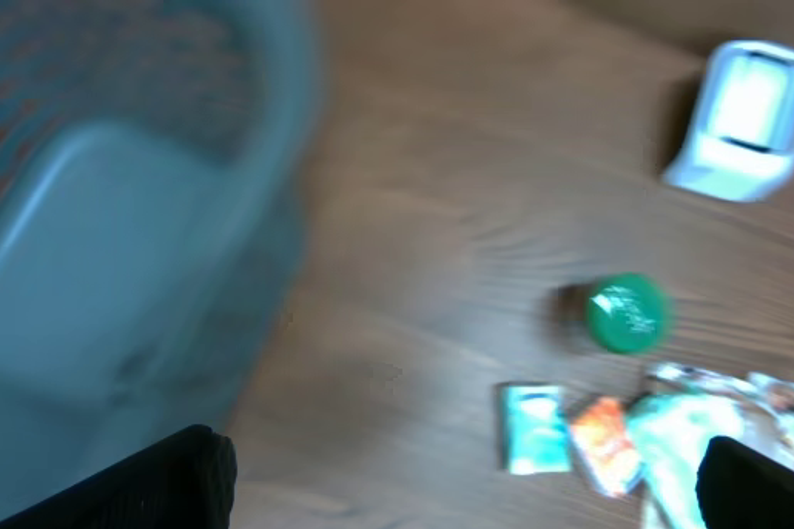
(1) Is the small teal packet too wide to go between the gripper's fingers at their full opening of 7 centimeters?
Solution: no
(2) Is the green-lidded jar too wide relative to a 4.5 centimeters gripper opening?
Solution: yes
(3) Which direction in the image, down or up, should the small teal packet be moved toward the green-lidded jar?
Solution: up
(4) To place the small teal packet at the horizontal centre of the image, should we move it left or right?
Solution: left
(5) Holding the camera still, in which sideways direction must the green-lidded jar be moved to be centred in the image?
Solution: left
